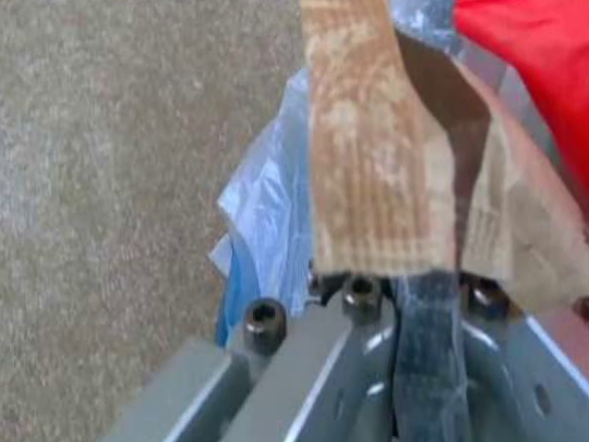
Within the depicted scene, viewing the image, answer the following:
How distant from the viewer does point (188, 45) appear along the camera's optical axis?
1.413ft

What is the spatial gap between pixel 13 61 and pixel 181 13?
0.14m

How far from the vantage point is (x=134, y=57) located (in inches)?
16.71

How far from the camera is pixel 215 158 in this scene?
16.02 inches

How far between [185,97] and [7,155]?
0.446 feet

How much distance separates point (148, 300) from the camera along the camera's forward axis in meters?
0.38

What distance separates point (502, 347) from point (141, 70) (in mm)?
386

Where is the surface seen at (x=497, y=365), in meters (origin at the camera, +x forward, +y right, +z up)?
(0.096, 0.041, -0.022)

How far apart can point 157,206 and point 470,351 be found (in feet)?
1.08

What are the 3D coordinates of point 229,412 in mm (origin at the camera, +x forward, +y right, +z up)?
(86, -10, -24)

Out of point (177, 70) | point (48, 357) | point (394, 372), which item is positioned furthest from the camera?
point (177, 70)

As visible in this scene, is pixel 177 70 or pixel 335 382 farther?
pixel 177 70

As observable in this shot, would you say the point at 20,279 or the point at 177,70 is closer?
the point at 20,279

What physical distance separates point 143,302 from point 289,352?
0.31 meters

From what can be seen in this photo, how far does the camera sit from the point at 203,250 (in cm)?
38.8

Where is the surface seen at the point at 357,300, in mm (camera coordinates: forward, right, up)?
(95, 12, -11)

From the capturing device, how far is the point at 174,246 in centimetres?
38.8

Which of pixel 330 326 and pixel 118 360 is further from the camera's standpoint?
pixel 118 360

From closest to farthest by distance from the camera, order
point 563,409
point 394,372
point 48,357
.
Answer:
point 563,409 < point 394,372 < point 48,357

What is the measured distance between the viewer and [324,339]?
0.287ft

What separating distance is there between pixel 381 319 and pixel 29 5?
0.44 meters

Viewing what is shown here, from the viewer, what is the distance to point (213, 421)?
0.08m

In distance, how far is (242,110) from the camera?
16.50 inches
